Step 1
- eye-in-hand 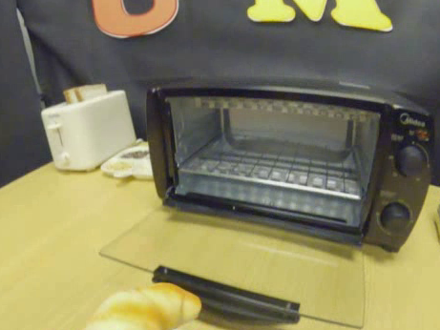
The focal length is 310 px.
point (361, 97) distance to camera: 12 inches.
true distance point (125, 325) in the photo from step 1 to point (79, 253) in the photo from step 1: 11 inches.
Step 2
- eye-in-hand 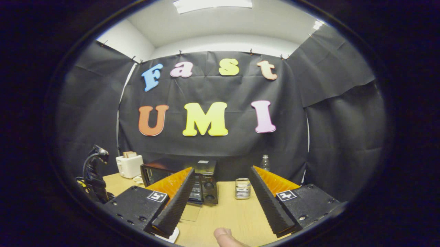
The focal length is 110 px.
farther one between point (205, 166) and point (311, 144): Point (311, 144).
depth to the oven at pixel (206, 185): 15 inches.
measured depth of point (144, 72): 35 inches.
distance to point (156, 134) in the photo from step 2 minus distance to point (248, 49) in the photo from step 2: -7 inches.
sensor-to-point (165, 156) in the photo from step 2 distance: 31 inches.
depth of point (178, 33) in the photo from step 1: 30 inches.
